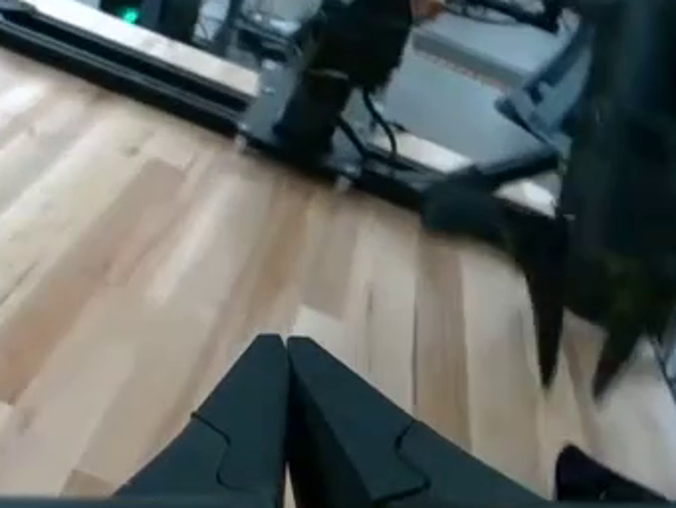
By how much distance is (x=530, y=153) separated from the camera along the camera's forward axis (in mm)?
627

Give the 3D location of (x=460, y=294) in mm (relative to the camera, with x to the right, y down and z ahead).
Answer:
(102, 35, 576)

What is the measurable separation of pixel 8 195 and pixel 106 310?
13.1cm

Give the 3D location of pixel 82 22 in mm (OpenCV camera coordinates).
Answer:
(-287, -261, 688)

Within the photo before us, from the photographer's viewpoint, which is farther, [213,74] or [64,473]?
[213,74]

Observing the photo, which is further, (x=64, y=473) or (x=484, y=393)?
(x=484, y=393)

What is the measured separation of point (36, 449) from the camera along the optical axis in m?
0.305

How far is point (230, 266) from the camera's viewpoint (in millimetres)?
482

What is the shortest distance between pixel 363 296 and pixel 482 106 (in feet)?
8.884

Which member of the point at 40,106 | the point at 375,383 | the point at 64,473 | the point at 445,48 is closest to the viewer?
the point at 64,473

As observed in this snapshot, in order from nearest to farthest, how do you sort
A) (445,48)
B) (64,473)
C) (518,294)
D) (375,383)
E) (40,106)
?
(64,473), (375,383), (40,106), (518,294), (445,48)

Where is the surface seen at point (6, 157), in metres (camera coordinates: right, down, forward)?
(-0.262, -0.077, 0.476)

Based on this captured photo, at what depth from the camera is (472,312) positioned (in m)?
0.561

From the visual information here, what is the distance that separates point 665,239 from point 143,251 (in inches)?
12.58

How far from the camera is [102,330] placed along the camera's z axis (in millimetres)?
382

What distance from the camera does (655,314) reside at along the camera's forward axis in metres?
0.350

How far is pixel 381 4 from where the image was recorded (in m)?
0.559

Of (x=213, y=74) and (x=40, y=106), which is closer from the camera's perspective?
(x=40, y=106)

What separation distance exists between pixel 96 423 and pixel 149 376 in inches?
1.87

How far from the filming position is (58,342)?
0.361 meters

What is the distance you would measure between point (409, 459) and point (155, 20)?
5.906ft

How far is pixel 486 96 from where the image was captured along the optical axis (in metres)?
3.212

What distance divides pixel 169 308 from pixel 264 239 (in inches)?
5.00
